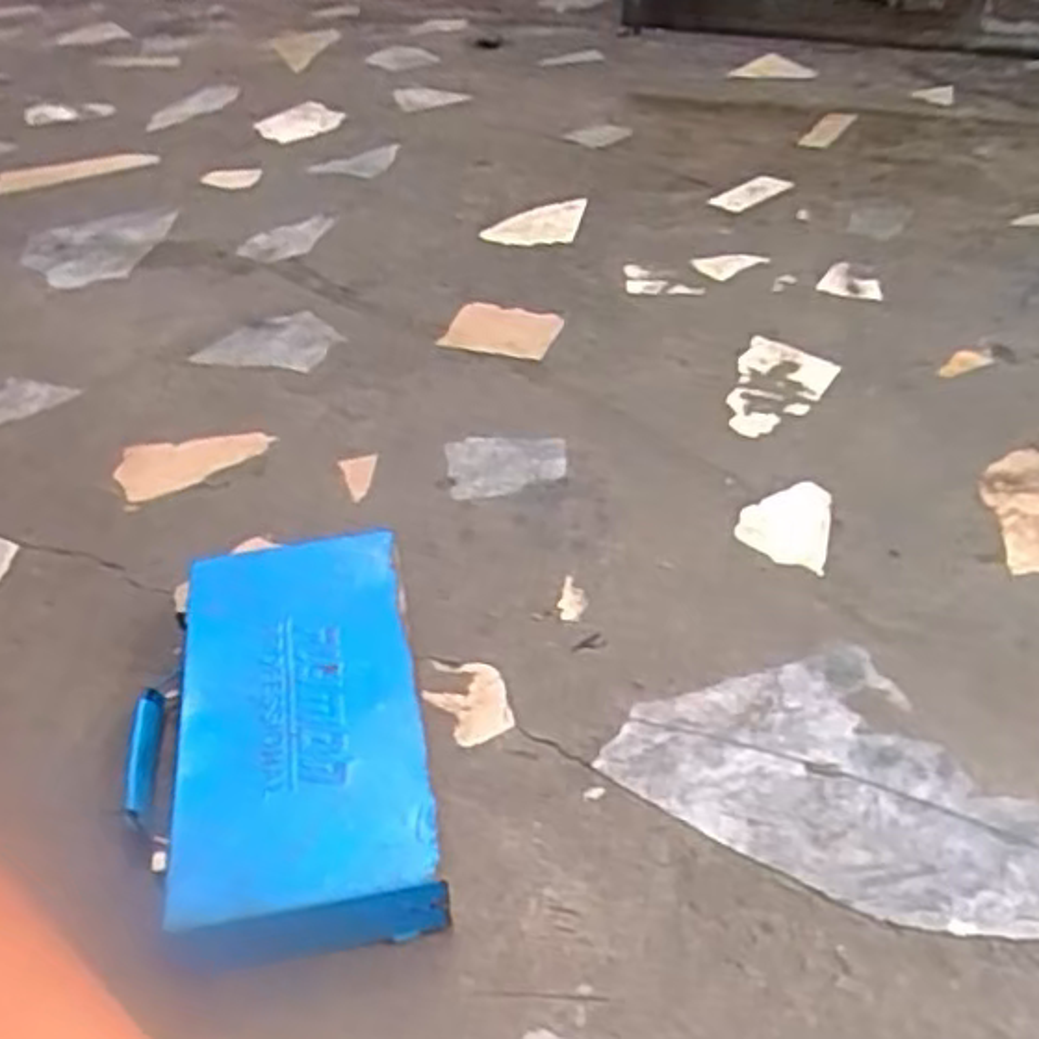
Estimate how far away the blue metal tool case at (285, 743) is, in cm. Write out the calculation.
Edges: (285, 544), (285, 954)
Actual size ≈ 26.1 cm
Apparent size = 954 − 544 = 410 px
Focal length ≈ 1080 px
Distance = focal length × actual size ÷ apparent size = 1080 × 26.1 ÷ 410 = 68.8 cm
